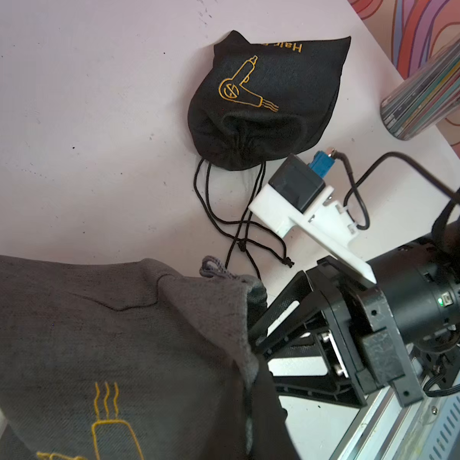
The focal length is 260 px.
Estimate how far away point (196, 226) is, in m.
0.301
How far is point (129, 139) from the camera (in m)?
0.299
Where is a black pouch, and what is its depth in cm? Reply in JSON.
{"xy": [261, 106], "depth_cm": 29.8}
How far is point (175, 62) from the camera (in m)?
0.344
